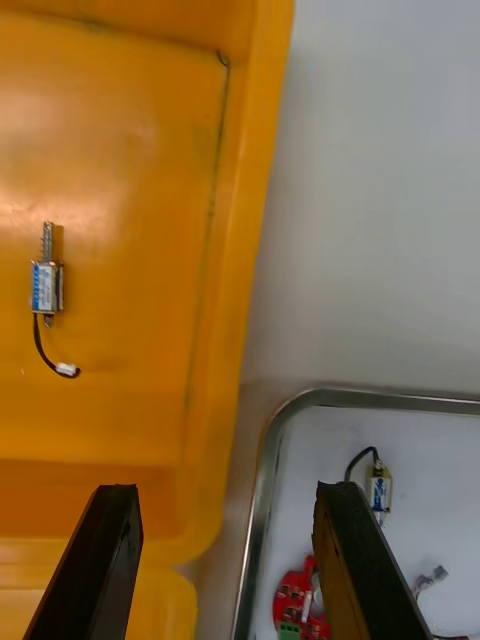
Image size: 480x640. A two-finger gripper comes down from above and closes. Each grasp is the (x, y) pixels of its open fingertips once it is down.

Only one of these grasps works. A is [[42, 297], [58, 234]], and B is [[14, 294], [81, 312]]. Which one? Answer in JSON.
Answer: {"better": "B", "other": "too_narrow"}

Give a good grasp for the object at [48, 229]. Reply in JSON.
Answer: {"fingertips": [[19, 265], [82, 267]]}

